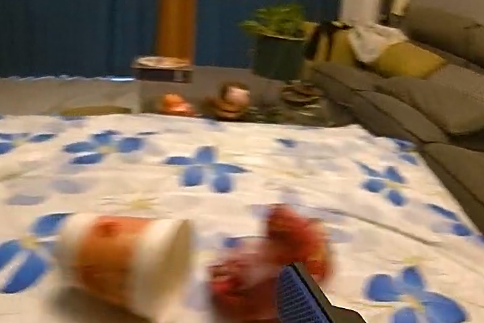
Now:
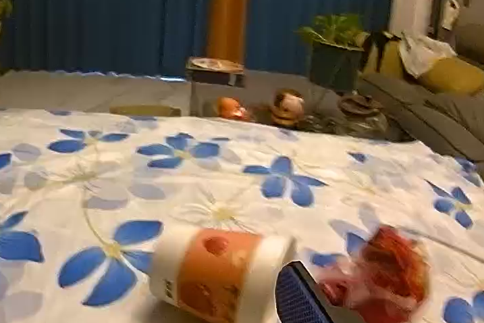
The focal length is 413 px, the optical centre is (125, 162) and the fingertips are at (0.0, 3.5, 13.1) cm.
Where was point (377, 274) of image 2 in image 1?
[274, 252]
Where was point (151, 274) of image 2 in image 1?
[61, 261]
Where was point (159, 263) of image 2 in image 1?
[63, 250]
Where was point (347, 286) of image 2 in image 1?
[249, 265]
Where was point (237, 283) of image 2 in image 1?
[128, 264]
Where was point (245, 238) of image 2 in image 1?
[137, 222]
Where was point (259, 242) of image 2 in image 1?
[151, 225]
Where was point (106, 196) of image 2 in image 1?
[28, 193]
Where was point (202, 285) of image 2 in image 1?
[98, 268]
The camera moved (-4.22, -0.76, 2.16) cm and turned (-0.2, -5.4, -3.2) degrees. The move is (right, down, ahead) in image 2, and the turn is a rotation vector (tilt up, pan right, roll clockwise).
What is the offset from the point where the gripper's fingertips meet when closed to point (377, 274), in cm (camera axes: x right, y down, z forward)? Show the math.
Match in image 1: (274, 252)
Lens distortion: too large to triangulate
Estimated depth ≈ 21.4 cm
Right of the camera ≈ 15.7 cm
Down from the camera ≈ 7.0 cm
From the fingertips = (right, down, depth) - fingertips = (15.7, 7.0, 21.4) - (0.0, 3.5, 13.1) = (15.7, 3.5, 8.3) cm
Would closing now pinch that exact spot? no
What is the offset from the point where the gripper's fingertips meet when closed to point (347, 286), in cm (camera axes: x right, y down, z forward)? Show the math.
Match in image 1: (249, 265)
Lens distortion: too large to triangulate
Estimated depth ≈ 22.5 cm
Right of the camera ≈ 14.1 cm
Down from the camera ≈ 7.8 cm
From the fingertips = (right, down, depth) - fingertips = (14.1, 7.8, 22.5) - (0.0, 3.5, 13.1) = (14.1, 4.3, 9.4) cm
Would closing now pinch that exact spot? no
